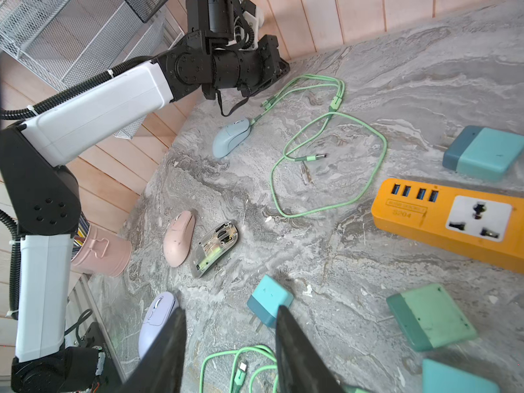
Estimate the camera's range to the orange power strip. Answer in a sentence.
Along the camera's viewing axis, the orange power strip is 20.5 cm out.

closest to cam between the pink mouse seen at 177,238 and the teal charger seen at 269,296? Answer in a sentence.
Comparing the pink mouse seen at 177,238 and the teal charger seen at 269,296, the smaller distance from the camera belongs to the teal charger.

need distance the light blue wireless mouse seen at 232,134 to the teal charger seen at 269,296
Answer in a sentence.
The Euclidean distance from the light blue wireless mouse seen at 232,134 to the teal charger seen at 269,296 measures 33.3 cm.

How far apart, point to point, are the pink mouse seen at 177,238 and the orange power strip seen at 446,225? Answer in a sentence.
In the real scene, the pink mouse seen at 177,238 and the orange power strip seen at 446,225 are separated by 38.4 cm, point to point.

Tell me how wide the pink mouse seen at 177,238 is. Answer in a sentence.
The real width of the pink mouse seen at 177,238 is roughly 5.5 cm.

